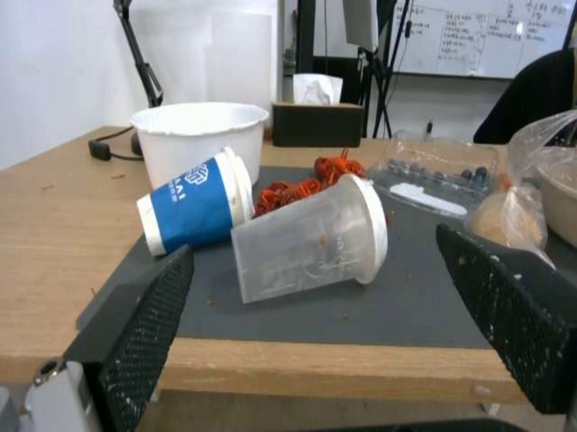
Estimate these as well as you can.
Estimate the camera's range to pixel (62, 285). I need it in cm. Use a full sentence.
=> Pixel (62, 285) is at a depth of 31.5 centimeters.
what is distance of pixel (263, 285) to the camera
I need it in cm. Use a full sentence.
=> Looking through the camera, pixel (263, 285) is about 27.3 centimeters away.
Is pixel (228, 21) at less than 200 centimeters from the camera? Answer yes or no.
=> Yes
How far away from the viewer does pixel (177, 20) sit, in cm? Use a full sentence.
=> The distance between the lens and pixel (177, 20) is 74.9 centimeters.
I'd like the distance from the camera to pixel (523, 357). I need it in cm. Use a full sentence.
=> Pixel (523, 357) lies at roughly 7.8 centimeters from the camera.
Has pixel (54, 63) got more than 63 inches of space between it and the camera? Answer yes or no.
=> No
